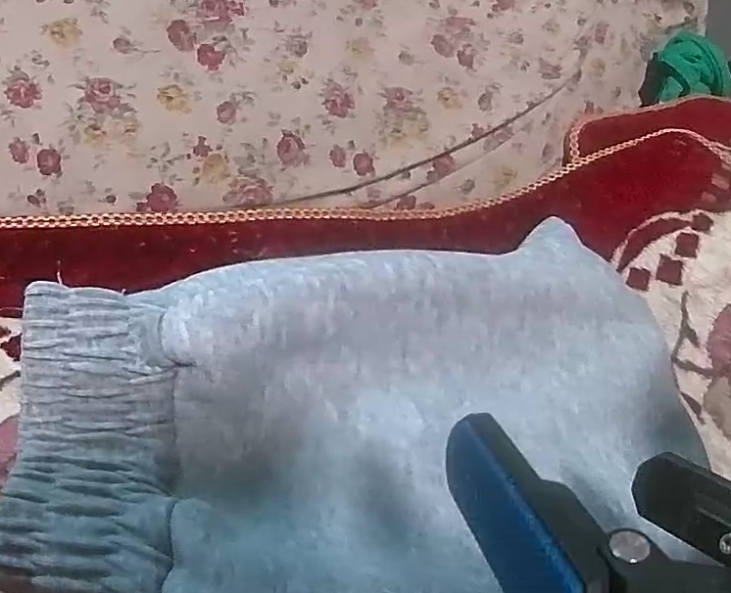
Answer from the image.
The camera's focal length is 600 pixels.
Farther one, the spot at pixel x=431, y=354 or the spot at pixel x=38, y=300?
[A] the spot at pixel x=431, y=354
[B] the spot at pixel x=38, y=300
A
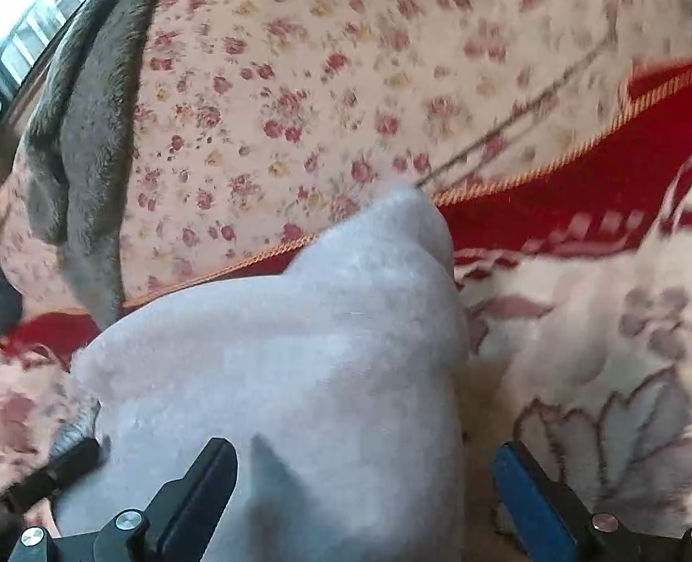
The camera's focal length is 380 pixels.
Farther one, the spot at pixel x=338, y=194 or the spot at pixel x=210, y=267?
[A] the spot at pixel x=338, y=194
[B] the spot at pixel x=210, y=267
B
